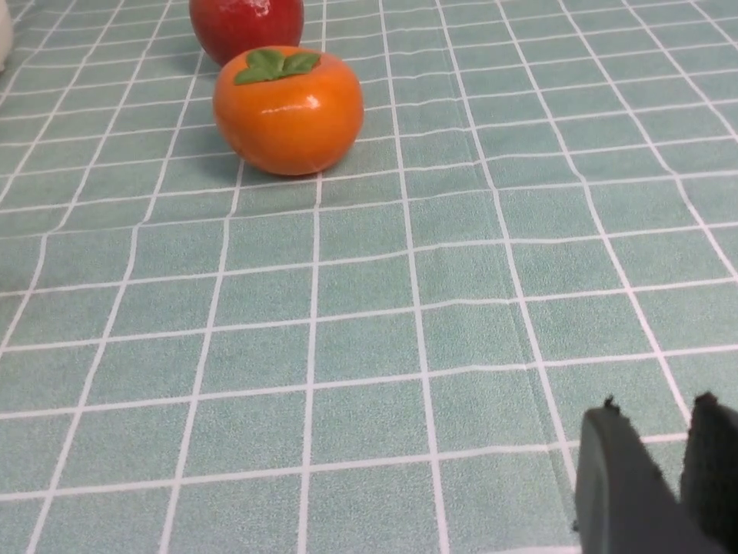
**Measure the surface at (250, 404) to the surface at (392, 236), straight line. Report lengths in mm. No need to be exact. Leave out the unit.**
118

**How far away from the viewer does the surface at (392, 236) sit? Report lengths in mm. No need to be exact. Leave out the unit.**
353

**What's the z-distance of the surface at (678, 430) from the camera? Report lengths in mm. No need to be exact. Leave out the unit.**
250

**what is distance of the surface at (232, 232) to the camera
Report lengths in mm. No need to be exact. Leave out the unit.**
369

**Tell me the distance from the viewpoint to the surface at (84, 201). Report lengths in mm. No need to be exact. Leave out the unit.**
407

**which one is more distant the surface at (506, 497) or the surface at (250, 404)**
surface at (250, 404)

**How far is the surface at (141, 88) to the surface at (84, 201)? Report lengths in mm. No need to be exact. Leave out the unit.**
142

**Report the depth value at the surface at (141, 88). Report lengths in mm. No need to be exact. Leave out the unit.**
514

